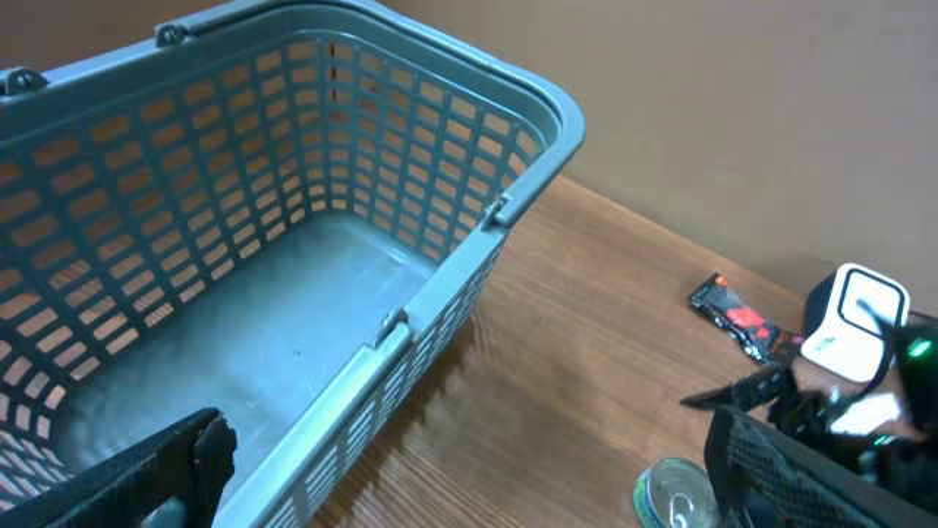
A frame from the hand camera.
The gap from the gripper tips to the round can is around seventeen inches.
